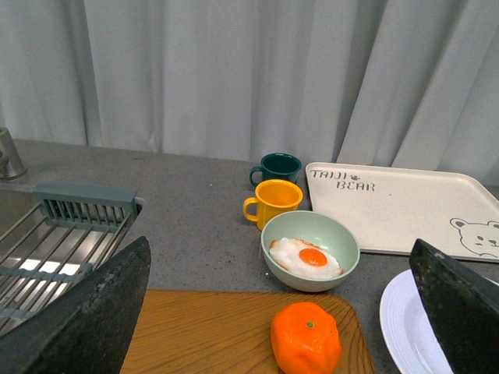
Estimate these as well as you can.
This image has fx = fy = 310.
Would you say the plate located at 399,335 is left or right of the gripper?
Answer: right
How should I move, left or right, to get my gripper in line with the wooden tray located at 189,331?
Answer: left
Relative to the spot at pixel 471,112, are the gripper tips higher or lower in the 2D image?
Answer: lower
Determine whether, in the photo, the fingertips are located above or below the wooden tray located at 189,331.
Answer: above
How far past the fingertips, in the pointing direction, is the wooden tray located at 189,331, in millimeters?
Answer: ~148 millimeters
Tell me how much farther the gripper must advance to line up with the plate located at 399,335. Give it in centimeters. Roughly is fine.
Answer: ~14 centimeters
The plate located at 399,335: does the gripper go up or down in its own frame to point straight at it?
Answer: down
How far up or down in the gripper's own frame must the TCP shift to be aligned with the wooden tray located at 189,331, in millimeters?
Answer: down: 249 millimeters
